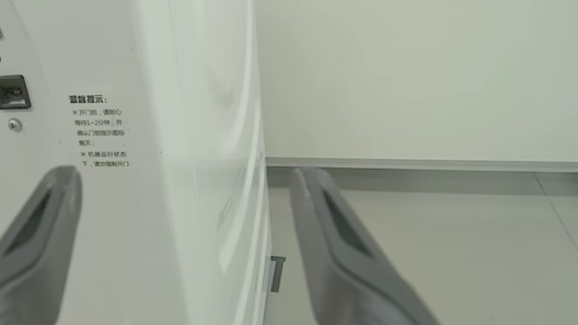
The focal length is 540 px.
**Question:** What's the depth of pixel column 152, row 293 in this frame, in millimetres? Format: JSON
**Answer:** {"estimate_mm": 303}

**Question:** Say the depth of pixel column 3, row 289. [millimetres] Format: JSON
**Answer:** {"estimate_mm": 66}

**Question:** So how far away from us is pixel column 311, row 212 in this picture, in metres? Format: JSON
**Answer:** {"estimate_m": 0.093}

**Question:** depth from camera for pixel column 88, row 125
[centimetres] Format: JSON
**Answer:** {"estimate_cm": 25.0}

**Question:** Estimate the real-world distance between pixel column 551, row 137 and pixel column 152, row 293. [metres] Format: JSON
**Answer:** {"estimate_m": 0.719}

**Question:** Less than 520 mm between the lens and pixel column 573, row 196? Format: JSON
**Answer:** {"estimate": false}

